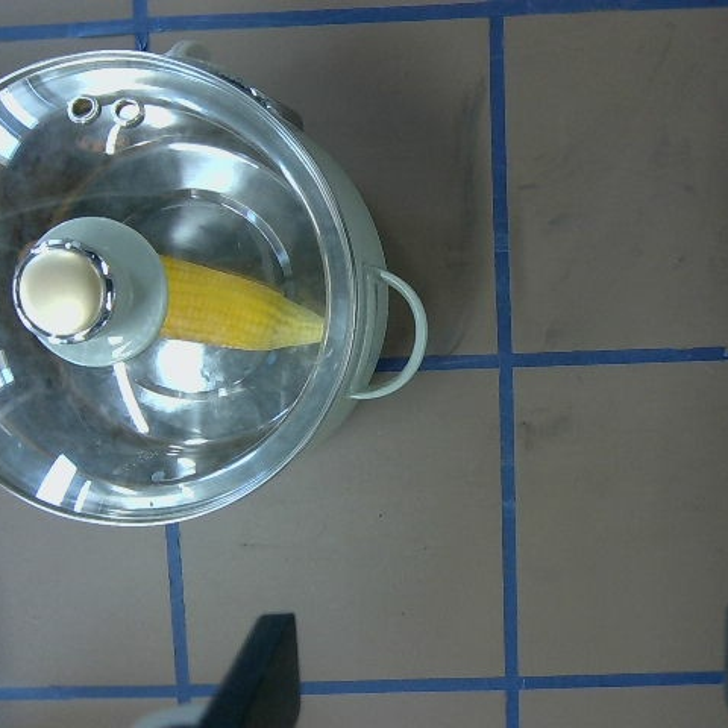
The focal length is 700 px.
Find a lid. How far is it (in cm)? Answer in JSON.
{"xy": [149, 213], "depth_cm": 38.9}
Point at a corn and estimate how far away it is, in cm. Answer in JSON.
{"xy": [219, 310], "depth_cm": 37.9}
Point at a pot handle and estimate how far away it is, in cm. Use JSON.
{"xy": [395, 281], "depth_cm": 39.5}
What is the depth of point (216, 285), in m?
0.38
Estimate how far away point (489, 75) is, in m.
0.48
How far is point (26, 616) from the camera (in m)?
0.52
